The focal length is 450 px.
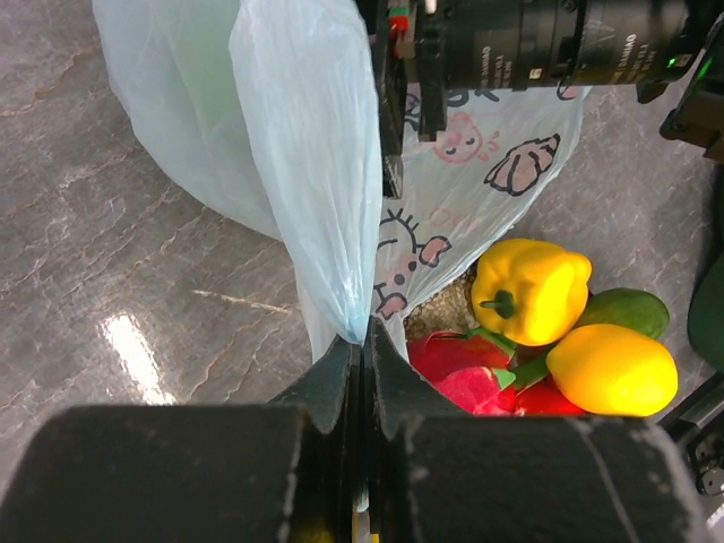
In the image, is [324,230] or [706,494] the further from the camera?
[706,494]

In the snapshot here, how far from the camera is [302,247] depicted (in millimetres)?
127

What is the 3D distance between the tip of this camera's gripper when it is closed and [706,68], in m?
0.160

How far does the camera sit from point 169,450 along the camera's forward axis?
1.26 inches

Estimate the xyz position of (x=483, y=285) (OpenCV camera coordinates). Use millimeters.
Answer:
(86, 9, 333)

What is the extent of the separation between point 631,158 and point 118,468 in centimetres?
51.6

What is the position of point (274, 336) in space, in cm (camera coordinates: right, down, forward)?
(-6.6, 4.5, 31.2)

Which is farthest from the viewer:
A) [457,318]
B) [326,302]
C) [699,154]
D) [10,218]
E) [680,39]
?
[699,154]

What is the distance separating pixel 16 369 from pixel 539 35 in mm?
325

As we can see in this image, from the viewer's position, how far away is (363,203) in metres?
0.129

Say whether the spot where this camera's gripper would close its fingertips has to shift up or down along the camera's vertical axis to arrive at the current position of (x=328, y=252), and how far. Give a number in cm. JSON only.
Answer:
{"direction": "up", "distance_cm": 2.4}

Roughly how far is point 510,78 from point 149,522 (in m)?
0.212

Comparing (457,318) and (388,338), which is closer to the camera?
(388,338)

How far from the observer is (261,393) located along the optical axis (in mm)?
311

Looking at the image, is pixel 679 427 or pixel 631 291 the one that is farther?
pixel 679 427

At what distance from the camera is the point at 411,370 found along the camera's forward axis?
3.99 inches

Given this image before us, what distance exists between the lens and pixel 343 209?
128 millimetres

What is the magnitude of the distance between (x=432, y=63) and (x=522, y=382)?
0.790 feet

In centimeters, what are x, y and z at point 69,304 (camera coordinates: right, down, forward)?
(-18.0, 1.9, 26.4)

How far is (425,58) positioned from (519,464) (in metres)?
0.172

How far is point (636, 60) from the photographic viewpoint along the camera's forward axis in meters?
0.182

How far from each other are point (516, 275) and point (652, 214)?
0.824ft

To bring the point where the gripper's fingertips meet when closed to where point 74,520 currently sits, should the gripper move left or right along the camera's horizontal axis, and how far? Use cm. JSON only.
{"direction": "left", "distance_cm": 1.8}

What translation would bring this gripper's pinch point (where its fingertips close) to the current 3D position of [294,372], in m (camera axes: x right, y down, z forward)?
(-0.051, 0.053, 0.170)

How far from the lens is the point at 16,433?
257 millimetres

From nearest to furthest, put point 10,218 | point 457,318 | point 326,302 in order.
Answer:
point 326,302, point 10,218, point 457,318

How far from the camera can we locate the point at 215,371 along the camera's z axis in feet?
0.978
